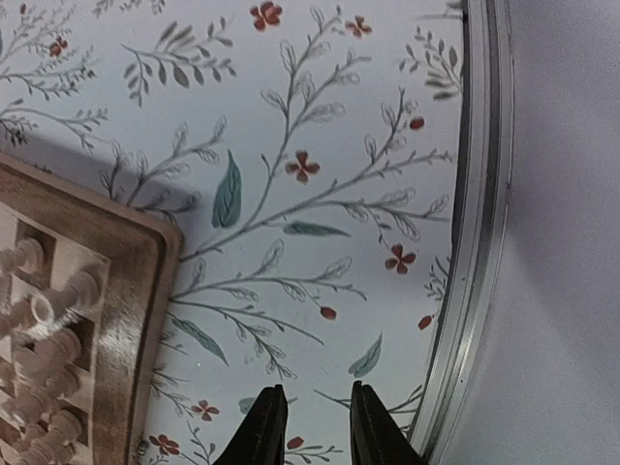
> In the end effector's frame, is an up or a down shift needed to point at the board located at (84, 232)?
Up.
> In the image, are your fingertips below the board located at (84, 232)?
Yes.
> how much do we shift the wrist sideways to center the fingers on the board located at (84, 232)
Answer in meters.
0.100 m left.
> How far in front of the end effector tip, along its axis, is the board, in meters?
0.047 m.
